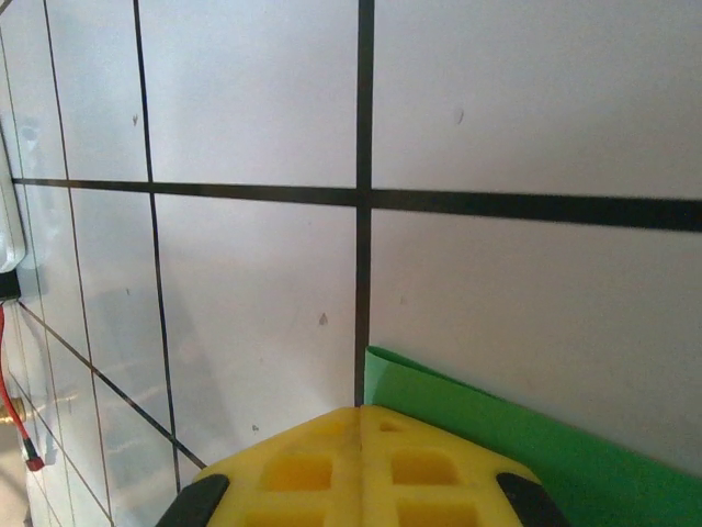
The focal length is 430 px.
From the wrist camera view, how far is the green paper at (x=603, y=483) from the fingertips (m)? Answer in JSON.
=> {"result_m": 0.046}
